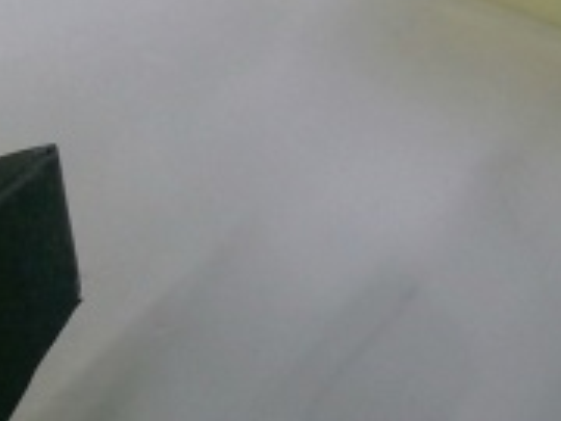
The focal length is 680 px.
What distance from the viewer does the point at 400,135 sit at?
145 mm

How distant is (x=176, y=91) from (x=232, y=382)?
0.06 meters

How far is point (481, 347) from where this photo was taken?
12.5cm

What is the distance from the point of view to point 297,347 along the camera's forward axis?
0.13m

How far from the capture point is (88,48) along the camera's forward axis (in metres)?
0.15

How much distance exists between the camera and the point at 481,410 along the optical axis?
121 mm

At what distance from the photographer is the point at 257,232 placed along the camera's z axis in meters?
0.14

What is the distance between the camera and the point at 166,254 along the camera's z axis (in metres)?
0.13

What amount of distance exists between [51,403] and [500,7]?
0.13m

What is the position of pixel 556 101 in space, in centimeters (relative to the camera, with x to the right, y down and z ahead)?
(6.2, -2.5, 14.9)

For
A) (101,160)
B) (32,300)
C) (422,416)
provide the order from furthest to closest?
(101,160) > (422,416) > (32,300)

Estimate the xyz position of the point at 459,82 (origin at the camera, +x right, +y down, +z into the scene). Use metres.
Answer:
(0.041, -0.029, 0.151)

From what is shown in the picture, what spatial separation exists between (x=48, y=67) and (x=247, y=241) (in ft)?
0.20

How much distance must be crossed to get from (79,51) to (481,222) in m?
0.10

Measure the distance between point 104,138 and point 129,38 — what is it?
0.087 ft

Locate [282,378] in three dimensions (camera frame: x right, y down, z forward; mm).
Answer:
(0, 30, 123)

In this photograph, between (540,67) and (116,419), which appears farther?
(540,67)

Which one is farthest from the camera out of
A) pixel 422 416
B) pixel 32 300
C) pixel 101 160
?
pixel 101 160

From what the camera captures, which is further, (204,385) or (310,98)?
(310,98)

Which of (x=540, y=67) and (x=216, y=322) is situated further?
(x=540, y=67)

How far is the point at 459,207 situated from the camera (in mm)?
138

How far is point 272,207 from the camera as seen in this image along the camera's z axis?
0.14 m
